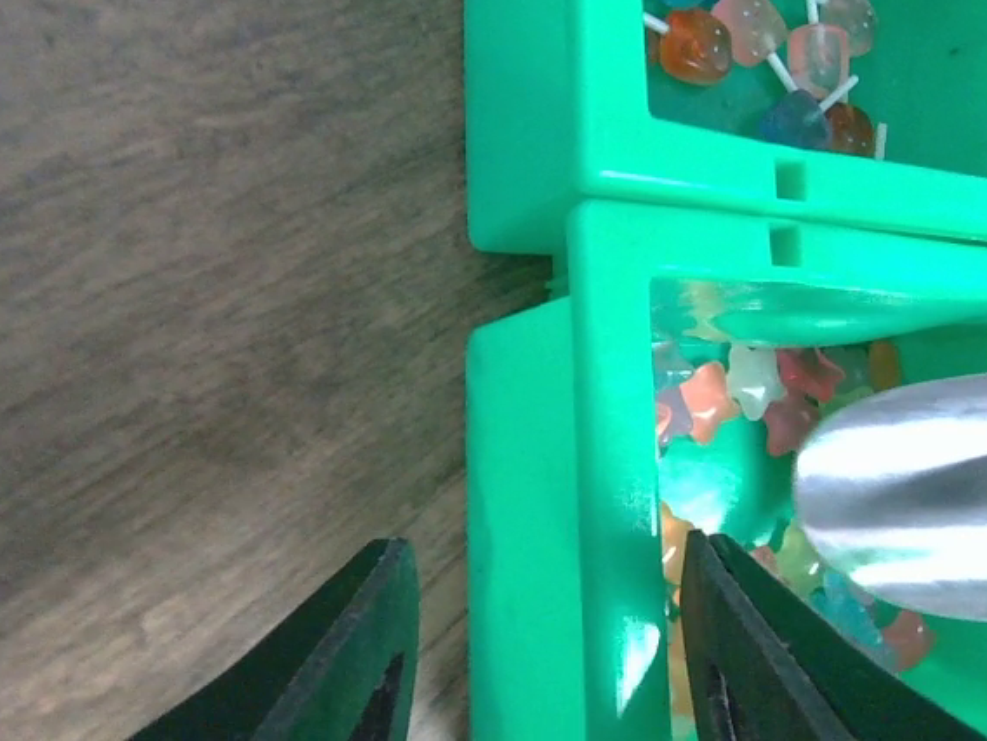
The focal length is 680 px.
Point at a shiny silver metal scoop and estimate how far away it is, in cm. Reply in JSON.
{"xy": [947, 493], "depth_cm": 15.1}
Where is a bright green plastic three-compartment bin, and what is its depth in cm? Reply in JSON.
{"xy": [572, 124], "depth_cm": 9.2}
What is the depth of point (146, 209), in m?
0.137
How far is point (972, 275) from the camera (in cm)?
12.3
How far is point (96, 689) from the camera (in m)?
0.125
